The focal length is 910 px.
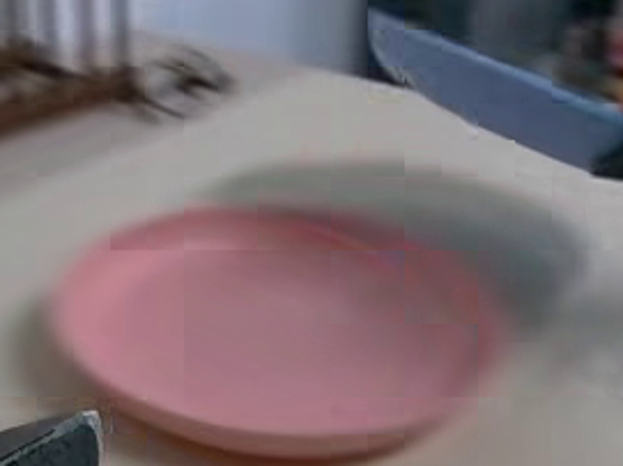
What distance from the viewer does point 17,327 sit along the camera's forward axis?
0.40m

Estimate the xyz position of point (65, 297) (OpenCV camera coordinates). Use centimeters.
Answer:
(-10.1, 2.7, 37.5)

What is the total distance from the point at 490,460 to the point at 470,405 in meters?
0.04

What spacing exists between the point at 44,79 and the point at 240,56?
188 mm

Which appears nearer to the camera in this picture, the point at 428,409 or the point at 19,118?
the point at 428,409

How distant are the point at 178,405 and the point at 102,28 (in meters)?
0.60

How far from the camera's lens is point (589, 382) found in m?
0.39

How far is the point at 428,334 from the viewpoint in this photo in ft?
1.33

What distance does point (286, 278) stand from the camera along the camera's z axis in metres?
0.44

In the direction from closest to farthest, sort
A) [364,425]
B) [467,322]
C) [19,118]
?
1. [364,425]
2. [467,322]
3. [19,118]

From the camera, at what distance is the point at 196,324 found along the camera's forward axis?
39.6 cm

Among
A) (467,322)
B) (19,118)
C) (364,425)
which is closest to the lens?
(364,425)

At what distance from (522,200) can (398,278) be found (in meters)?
0.16

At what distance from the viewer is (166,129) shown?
651 millimetres

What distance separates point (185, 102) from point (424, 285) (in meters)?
0.34

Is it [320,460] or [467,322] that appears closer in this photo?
[320,460]

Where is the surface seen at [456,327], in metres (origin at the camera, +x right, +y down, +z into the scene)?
(0.065, 0.043, 0.405)

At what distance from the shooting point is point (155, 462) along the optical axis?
318 mm

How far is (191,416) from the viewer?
0.31m

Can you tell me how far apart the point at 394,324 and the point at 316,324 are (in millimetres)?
36

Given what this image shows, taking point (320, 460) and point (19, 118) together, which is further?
point (19, 118)

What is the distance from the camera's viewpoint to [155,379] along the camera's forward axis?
0.35 metres

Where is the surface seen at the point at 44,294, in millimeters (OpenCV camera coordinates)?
(-124, 30, 425)
